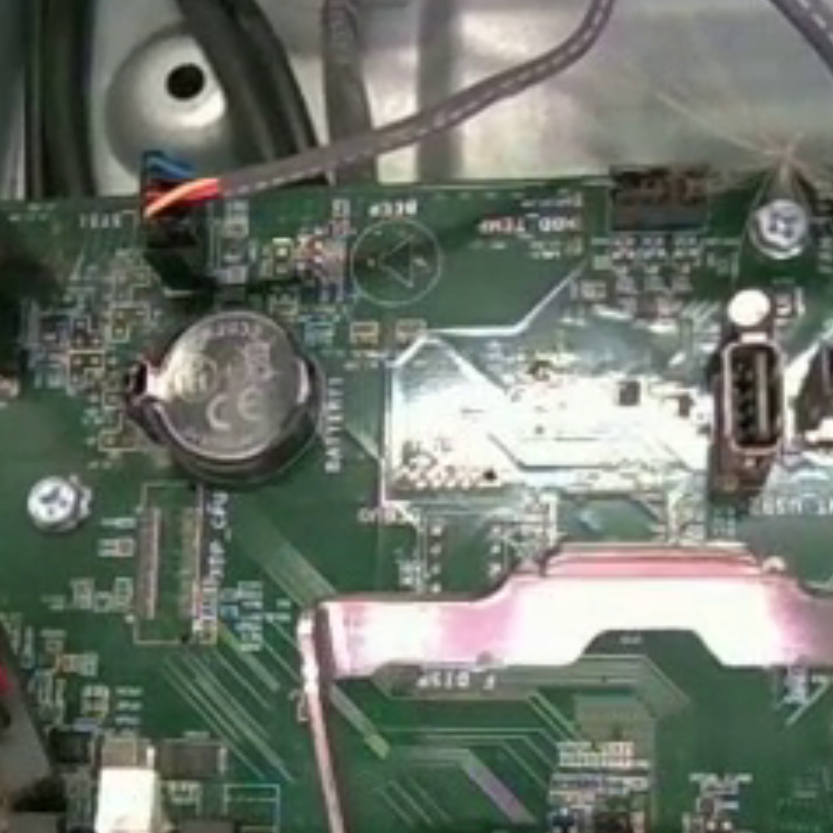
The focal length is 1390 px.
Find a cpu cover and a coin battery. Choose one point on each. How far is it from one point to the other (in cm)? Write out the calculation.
Cpu cover: at (659, 596), depth ≈ 11.4 cm
Coin battery: at (222, 397), depth ≈ 17.9 cm
Gap across the image ≈ 5.2 cm
Depth gap = 17.9 - 11.4 = 6.5 cm
Straight-line distance = sqrt(gap across the image^2 + depth gap^2) = sqrt(5.2^2 + 6.5^2) = 8.3 cm
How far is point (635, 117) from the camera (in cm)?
19.8
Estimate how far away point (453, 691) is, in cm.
17.4
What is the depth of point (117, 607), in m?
0.181
